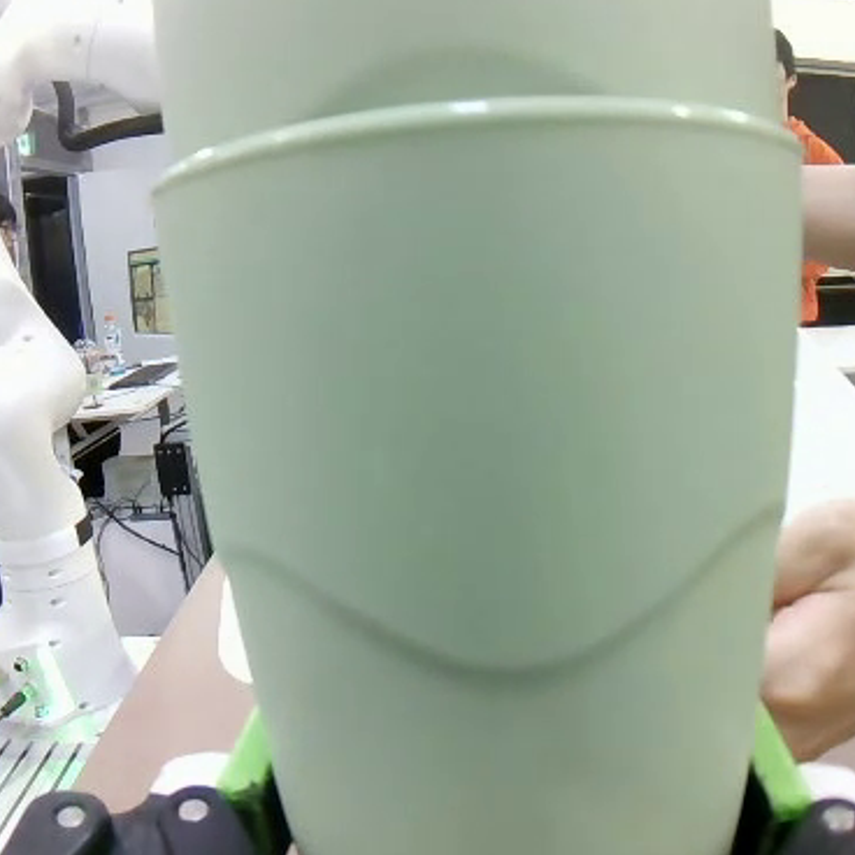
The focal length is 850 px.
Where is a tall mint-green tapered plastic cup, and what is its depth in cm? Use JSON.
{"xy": [486, 331], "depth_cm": 6.2}
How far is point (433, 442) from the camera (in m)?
0.065
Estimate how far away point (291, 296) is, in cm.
6.5
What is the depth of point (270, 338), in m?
0.067
